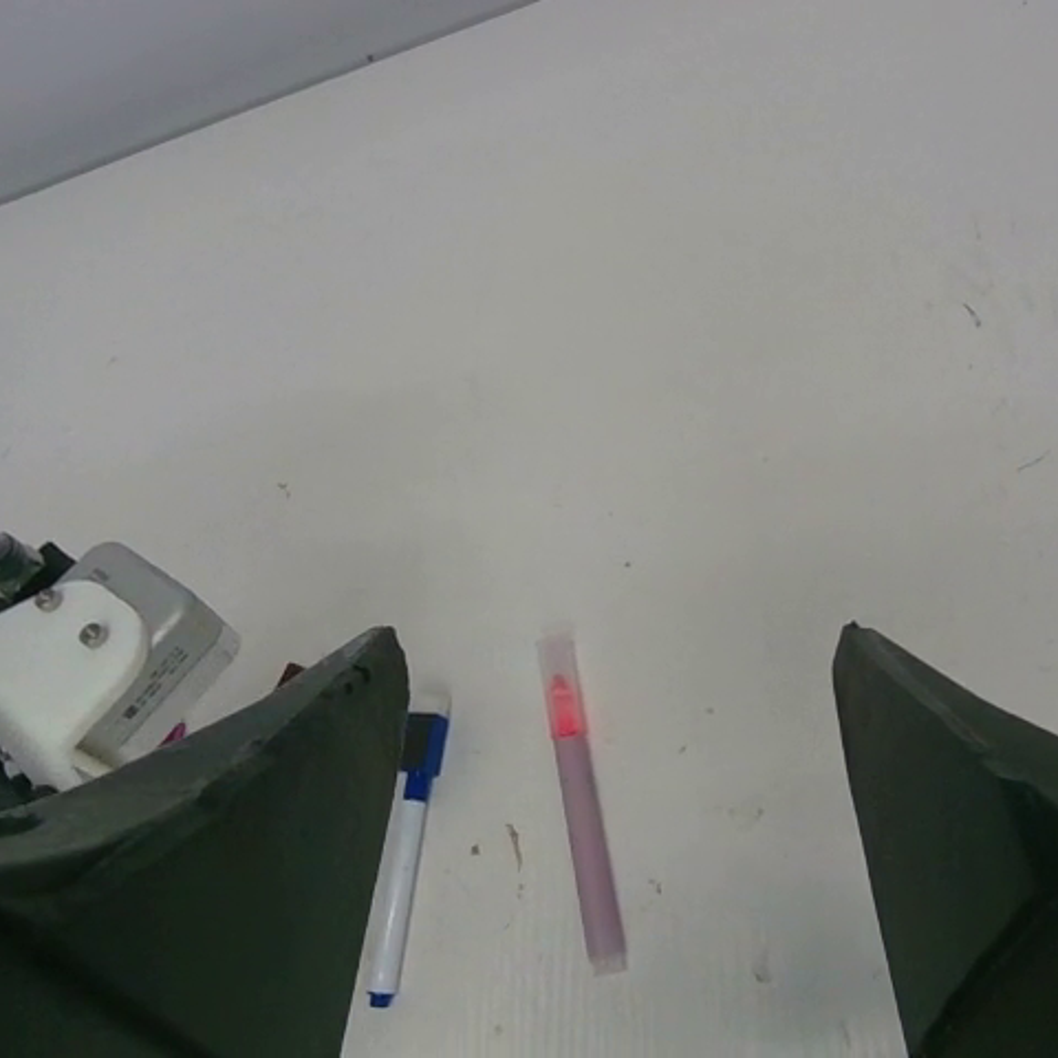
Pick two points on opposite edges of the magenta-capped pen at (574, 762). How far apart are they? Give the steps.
Physical size ≈ 12.4 cm
Endpoints: (552, 632), (610, 971)
Size in pixels = √((610 − 552)² + (971 − 632)²) = 344 px
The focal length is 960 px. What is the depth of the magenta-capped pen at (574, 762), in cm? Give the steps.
Distance = focal length × physical size ÷ size in pixels = 960 × 12.4 ÷ 344 = 34.6 cm
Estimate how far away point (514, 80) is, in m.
0.530
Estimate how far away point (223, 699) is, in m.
0.417
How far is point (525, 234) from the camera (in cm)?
47.6
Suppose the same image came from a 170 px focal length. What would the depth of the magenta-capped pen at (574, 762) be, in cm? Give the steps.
Distance = focal length × physical size ÷ size in pixels = 170 × 12.4 ÷ 344 = 6.1 cm
